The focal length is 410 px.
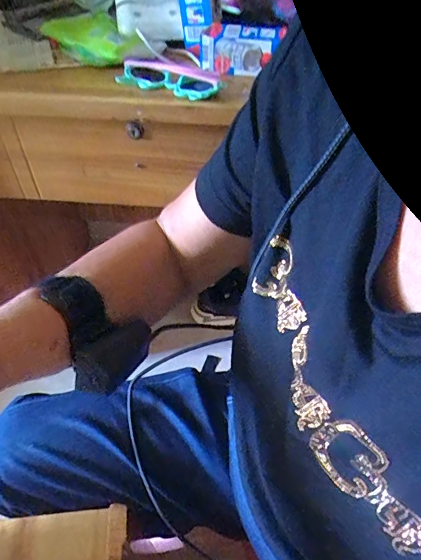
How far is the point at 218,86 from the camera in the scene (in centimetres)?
46.3

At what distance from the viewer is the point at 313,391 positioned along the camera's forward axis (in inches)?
9.64

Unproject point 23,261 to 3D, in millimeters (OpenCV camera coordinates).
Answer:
(-371, -37, 816)

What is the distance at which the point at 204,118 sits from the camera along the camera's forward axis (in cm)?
48.3

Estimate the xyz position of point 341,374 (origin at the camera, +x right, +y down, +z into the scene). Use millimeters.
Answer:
(75, 54, 235)

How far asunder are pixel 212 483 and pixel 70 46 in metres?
0.55

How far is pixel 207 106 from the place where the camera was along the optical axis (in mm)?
466

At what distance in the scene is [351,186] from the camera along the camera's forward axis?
234 mm

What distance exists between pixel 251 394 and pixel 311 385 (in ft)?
0.25

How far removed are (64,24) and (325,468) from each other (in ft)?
2.00

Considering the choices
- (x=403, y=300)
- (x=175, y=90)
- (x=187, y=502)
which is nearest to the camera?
(x=403, y=300)

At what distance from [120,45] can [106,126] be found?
3.94 inches

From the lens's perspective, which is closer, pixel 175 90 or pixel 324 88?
pixel 324 88

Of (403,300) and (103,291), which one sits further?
(103,291)

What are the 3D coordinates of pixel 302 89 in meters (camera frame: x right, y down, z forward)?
(0.058, -0.121, 0.260)

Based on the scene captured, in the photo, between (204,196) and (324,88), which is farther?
(204,196)

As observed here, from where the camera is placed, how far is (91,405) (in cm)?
45.9

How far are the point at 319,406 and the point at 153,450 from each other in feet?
0.87

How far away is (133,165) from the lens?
1.813 ft

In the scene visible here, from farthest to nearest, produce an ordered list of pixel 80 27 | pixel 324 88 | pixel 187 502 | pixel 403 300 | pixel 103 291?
pixel 80 27, pixel 187 502, pixel 103 291, pixel 324 88, pixel 403 300

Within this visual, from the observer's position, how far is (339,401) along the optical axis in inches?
9.24

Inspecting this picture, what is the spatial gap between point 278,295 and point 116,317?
0.430ft

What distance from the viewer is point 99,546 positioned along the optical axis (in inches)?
16.68
